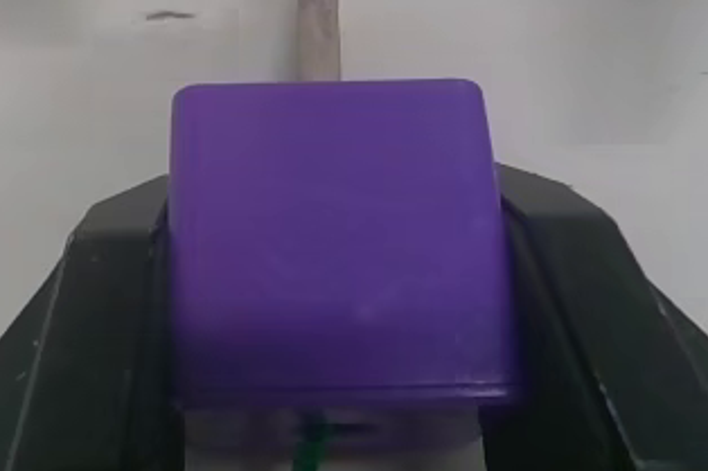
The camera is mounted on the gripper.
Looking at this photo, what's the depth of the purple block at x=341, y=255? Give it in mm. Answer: The camera is 74 millimeters from the purple block at x=341, y=255.
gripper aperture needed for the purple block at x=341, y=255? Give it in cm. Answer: About 2.8 centimeters across.
